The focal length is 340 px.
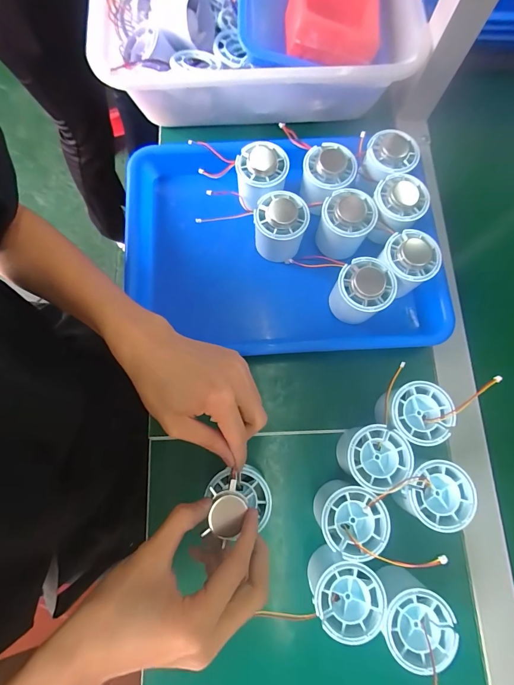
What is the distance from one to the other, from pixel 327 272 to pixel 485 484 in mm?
258

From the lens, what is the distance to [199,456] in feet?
1.349

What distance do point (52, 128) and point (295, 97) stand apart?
4.169 ft

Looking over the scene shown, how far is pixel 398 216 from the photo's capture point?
34.2 cm

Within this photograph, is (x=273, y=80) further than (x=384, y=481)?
Yes

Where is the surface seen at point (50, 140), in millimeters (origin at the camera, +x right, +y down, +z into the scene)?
(-754, -735, 1222)

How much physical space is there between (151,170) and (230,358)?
276 millimetres

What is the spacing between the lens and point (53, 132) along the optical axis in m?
1.219

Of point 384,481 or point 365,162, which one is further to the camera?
point 365,162

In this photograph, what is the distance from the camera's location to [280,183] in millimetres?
350

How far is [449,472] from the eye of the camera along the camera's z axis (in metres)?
0.291

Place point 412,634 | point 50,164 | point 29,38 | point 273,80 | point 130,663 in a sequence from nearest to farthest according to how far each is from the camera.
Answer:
point 130,663 → point 412,634 → point 273,80 → point 29,38 → point 50,164

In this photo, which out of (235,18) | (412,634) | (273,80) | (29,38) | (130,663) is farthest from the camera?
(29,38)

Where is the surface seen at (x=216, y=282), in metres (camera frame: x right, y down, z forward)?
(-0.049, -0.073, 0.408)

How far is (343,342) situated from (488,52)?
0.433 meters

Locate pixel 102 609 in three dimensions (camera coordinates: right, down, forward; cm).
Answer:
(-8.8, 15.2, 19.1)

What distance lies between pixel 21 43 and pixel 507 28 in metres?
0.652

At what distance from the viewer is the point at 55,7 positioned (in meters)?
0.427

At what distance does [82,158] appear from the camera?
0.787 m

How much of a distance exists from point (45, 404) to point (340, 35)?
458mm

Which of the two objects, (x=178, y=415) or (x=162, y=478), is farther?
(x=162, y=478)

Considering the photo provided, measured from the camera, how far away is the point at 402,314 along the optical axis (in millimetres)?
354

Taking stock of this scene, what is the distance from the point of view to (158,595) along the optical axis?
19.5cm
